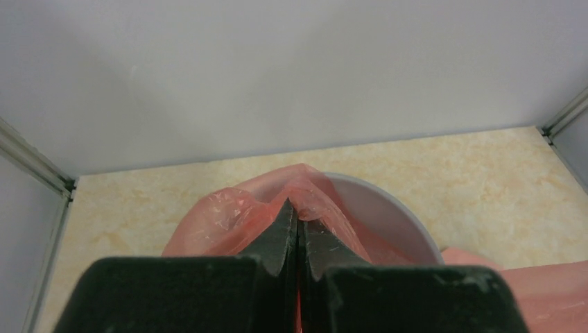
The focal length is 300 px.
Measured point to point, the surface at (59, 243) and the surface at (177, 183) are 249 millimeters apart.
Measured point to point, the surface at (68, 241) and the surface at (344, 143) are 603 millimeters apart.
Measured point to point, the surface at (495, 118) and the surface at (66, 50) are 870 millimeters apart.
